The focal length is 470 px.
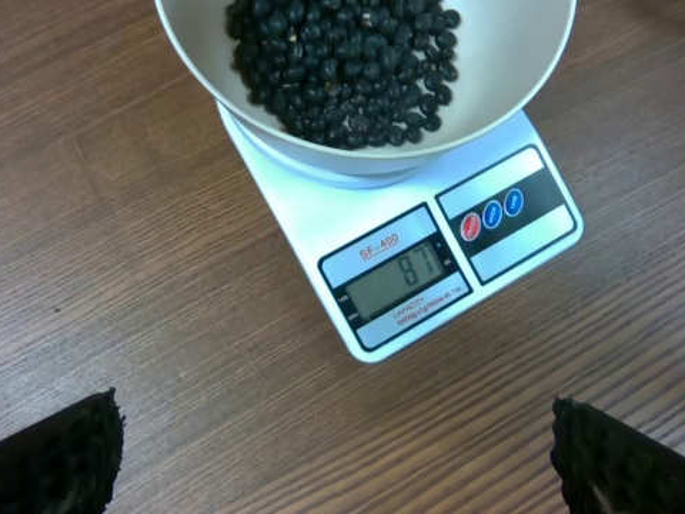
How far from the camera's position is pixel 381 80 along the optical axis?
22.8 cm

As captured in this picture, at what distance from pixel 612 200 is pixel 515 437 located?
15.5cm

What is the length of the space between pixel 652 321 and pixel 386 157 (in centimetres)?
21.5

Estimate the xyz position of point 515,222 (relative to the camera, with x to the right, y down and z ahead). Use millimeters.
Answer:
(96, -19, 255)

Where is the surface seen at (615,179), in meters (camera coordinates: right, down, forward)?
(0.171, -0.049, 0.285)

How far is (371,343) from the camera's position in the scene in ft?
0.794

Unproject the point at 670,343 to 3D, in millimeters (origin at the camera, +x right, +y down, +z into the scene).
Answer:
(196, 52, 272)

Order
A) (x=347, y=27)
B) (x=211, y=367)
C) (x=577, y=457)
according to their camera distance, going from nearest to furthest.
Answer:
(x=577, y=457) → (x=347, y=27) → (x=211, y=367)

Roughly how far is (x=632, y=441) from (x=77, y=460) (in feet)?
0.311

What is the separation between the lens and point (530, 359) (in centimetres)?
26.4

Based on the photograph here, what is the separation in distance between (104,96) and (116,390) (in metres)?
0.167

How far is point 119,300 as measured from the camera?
253mm

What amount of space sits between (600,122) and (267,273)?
22.8 cm

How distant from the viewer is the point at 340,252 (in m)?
0.242

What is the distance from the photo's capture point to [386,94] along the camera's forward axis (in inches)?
9.09

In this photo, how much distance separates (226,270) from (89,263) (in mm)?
74

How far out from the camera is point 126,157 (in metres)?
0.265

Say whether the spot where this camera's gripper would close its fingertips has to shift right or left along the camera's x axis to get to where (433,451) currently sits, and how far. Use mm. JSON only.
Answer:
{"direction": "right", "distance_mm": 49}

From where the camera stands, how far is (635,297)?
0.901 feet

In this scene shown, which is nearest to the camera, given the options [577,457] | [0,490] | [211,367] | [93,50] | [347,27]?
[0,490]

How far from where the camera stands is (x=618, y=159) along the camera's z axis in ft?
0.943

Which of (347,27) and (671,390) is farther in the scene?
(671,390)

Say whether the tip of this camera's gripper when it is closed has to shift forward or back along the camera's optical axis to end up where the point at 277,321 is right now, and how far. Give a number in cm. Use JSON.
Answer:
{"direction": "forward", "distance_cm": 16.2}

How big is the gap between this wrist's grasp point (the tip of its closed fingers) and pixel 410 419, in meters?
0.172

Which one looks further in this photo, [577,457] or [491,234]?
[491,234]

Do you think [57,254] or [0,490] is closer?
[0,490]

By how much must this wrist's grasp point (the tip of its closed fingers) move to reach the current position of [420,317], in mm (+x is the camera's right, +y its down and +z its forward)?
(41, -2, 151)
